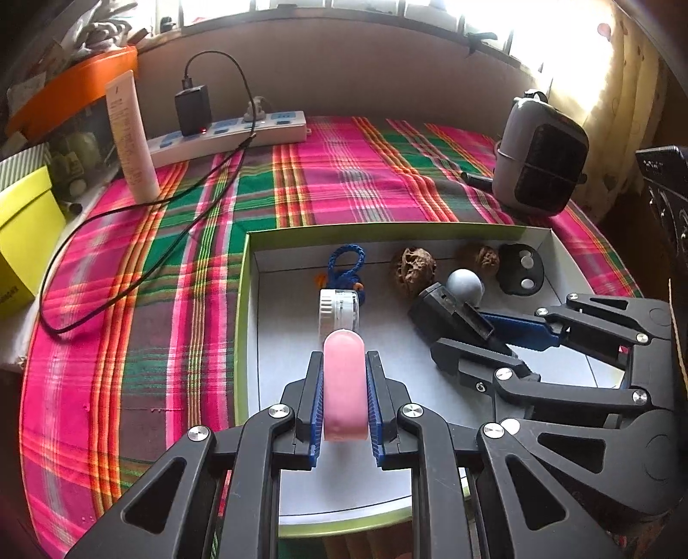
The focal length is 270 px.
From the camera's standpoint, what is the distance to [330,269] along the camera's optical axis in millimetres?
143

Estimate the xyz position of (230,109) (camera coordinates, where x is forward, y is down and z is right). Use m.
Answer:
(0.372, -0.341, -0.211)

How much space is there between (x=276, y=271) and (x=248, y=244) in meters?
0.03

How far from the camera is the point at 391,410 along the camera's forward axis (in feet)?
0.26

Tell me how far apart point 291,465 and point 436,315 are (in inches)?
4.08

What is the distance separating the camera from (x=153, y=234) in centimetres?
18.5

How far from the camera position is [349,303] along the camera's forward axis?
0.12m

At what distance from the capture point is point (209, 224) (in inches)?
7.62

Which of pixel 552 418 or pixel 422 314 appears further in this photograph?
pixel 422 314

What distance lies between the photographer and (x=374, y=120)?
385mm

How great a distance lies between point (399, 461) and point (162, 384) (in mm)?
130

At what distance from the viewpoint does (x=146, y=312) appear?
142mm

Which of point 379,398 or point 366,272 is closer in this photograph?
point 379,398

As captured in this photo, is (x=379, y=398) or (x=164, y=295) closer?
(x=379, y=398)

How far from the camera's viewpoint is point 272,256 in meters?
0.15

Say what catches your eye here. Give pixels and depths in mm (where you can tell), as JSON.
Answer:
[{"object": "black cable", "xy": [129, 284]}, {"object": "small heater", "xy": [540, 168], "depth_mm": 195}, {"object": "pink oblong case", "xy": [344, 383], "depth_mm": 102}, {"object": "power strip", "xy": [232, 133], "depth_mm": 266}, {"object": "green-rimmed white box", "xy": [243, 301], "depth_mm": 119}, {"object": "cream tube", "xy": [131, 138]}]

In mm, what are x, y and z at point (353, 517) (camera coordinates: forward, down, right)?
(88, 102, 5)

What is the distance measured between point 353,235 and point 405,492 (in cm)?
14.2
